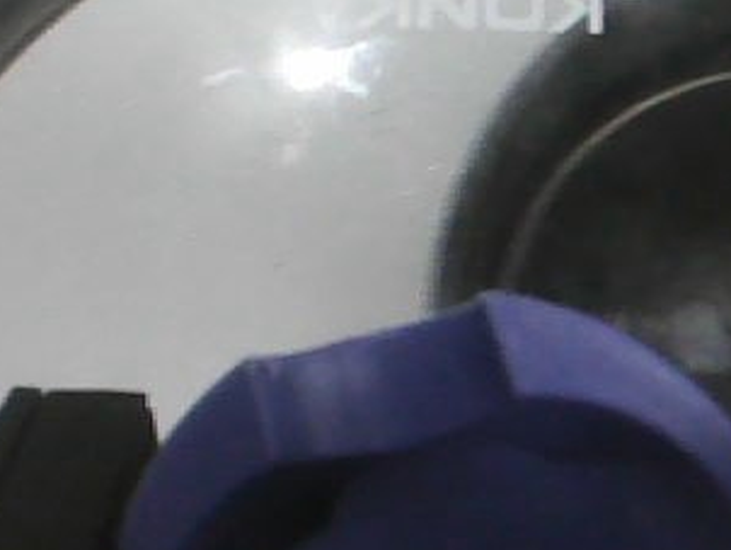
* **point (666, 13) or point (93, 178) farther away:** point (93, 178)
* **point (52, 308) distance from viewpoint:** 32 cm
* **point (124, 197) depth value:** 32 cm
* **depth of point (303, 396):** 9 cm
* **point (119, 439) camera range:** 10 cm
